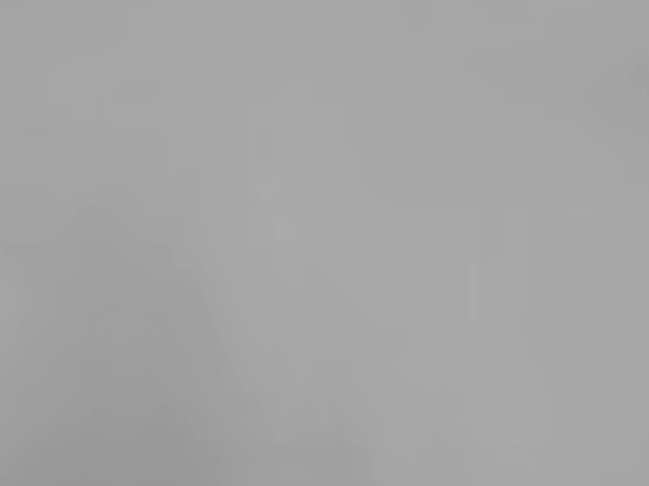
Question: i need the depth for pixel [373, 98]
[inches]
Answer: 20.7

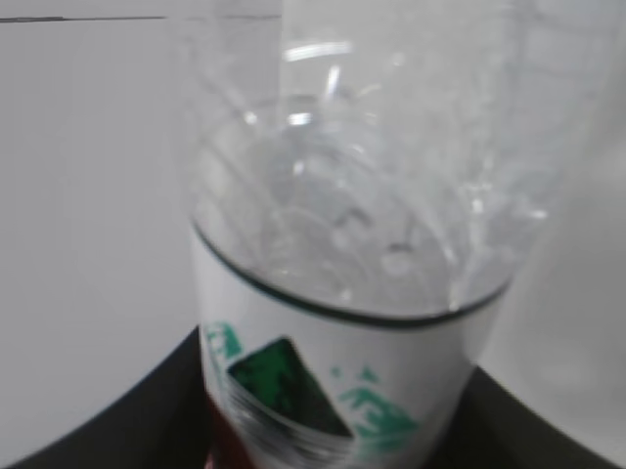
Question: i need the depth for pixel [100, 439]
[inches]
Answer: 2.8

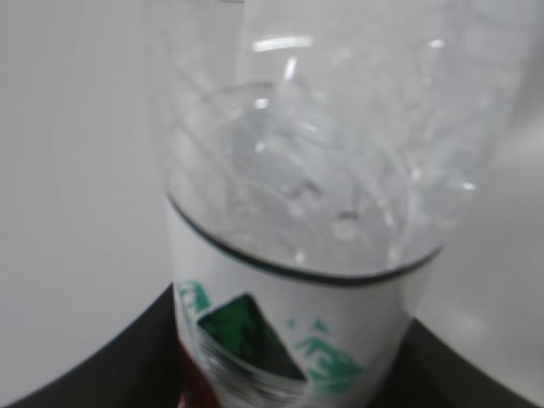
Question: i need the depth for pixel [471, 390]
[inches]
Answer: 2.8

